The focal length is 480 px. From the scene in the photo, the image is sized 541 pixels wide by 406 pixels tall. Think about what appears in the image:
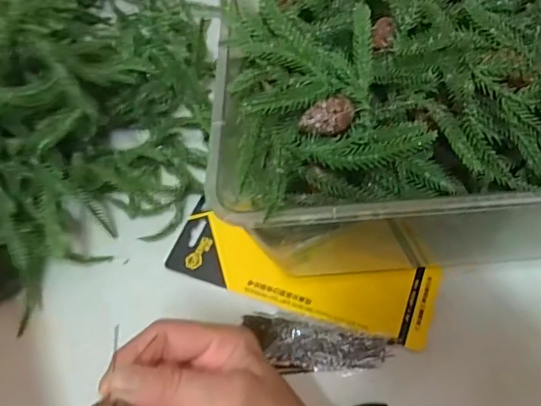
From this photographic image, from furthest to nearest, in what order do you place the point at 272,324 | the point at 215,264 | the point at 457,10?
the point at 215,264 → the point at 272,324 → the point at 457,10

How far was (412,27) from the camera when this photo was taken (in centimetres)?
30.4

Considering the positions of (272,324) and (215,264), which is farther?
(215,264)

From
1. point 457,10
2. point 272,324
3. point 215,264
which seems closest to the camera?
point 457,10

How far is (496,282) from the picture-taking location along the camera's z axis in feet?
1.208

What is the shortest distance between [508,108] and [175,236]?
292mm

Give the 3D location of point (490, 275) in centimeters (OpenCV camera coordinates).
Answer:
(18.1, 5.9, 37.0)

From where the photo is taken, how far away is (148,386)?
24.0 cm

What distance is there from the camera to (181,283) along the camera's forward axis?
41.5cm

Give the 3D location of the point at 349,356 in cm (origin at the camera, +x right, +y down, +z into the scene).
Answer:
(6.1, 11.5, 35.1)

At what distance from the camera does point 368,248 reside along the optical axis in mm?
393

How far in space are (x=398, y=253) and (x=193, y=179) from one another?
0.655 ft

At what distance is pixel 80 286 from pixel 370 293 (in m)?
0.245

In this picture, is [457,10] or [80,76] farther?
[80,76]

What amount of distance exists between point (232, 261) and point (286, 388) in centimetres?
16.8

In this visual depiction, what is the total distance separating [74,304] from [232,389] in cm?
23.5

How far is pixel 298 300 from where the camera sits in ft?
1.273

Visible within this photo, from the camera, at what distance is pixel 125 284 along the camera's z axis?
1.392ft

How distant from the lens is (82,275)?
17.06 inches

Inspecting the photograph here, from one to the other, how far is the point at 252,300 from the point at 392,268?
0.387 ft

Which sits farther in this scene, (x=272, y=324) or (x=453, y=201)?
(x=272, y=324)

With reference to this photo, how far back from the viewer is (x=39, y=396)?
386mm

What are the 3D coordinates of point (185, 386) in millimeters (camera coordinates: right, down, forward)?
(-39, 88, 237)
